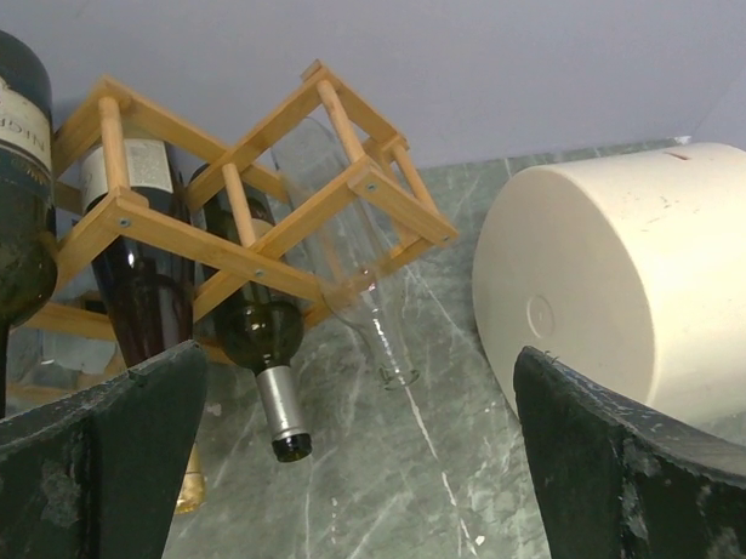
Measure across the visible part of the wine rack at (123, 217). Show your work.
True size ~ 28.1 cm
Opposite edges: (70, 212), (424, 185)
Size in the image = sqrt((424 - 70)**2 + (212 - 185)**2) = 355 px
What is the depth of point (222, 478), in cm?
44.3
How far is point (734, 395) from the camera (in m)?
0.367
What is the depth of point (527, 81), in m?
0.661
